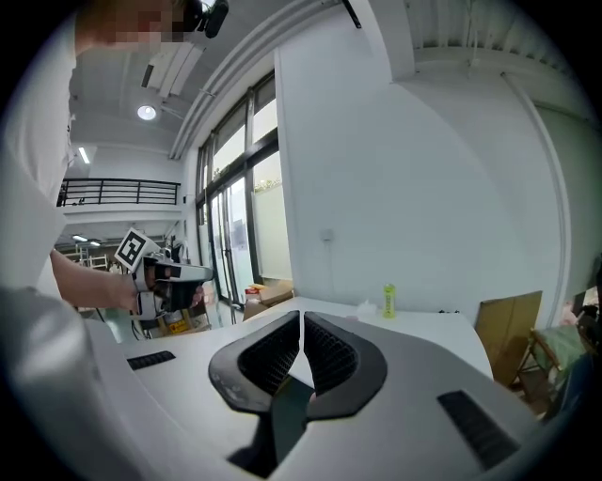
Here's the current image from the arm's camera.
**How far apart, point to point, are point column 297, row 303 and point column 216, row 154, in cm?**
341.1

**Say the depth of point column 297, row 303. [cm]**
98.4

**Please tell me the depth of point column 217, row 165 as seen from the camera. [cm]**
250.7

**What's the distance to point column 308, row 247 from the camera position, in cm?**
110.1

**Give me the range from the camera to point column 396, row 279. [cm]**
76.7

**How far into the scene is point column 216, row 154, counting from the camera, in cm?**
258.4

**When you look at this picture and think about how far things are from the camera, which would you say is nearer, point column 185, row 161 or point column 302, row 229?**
point column 302, row 229

